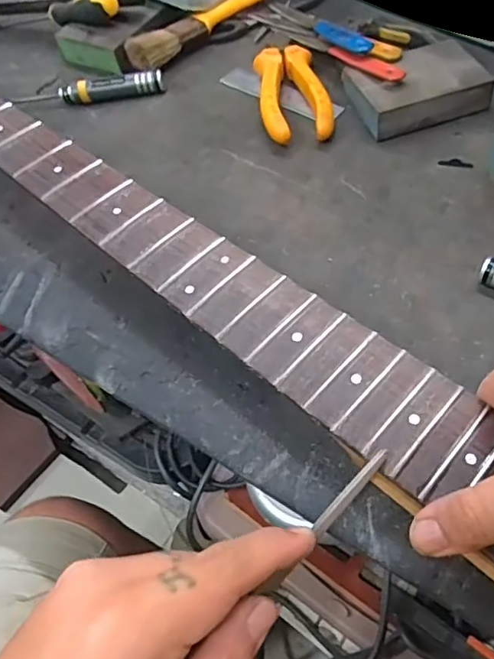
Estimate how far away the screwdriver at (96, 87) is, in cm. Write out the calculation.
Opposite edges: (8, 101), (163, 82)
True span parallel to the image plane ≈ 13.5 cm
Span in pixels = sqrt((163 - 8)^2 + (101 - 82)^2) = 156 px
Focal length ≈ 570 px
Depth = focal length * true span / span in pixels = 570 * 13.5 / 156 = 49.3 cm
